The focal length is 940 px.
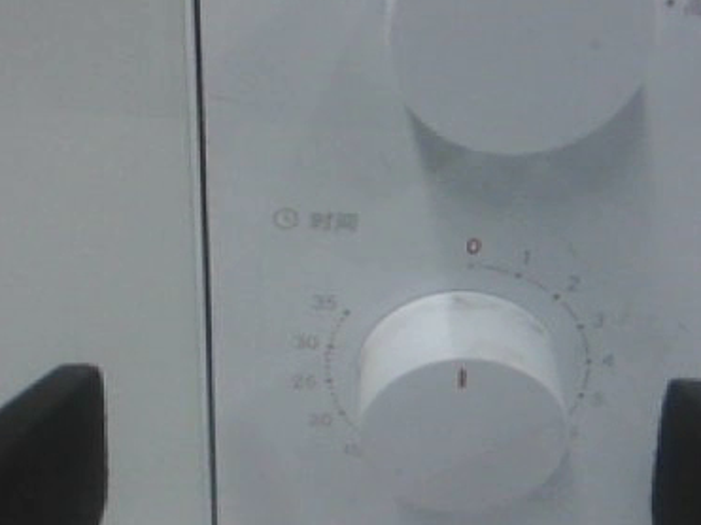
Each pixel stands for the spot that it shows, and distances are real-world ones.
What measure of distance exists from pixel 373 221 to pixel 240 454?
0.193 ft

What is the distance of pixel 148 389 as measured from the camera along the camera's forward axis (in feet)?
0.590

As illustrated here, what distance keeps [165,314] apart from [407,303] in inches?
1.68

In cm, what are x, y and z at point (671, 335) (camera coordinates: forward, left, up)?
(16.8, -5.7, -1.3)

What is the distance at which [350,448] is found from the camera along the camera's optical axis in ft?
0.609

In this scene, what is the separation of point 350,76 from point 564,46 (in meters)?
0.035

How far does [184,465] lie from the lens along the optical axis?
0.190 metres

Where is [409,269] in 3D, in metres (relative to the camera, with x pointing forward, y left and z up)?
(0.162, -0.010, -0.001)

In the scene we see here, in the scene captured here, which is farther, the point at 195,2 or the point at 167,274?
the point at 167,274

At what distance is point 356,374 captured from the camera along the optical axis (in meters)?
0.174

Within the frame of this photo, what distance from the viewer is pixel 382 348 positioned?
0.162 m

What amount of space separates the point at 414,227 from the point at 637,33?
0.051m

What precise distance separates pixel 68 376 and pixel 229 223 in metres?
0.053

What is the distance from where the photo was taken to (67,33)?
0.468 feet

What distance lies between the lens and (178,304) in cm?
16.9

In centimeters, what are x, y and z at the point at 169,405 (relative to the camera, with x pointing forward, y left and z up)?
(18.2, 3.4, -2.6)

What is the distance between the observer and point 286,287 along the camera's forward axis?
0.541ft

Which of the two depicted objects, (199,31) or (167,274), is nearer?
(199,31)

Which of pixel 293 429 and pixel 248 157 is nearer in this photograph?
pixel 248 157

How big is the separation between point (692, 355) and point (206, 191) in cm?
9.2

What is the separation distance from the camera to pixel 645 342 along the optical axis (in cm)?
16.9
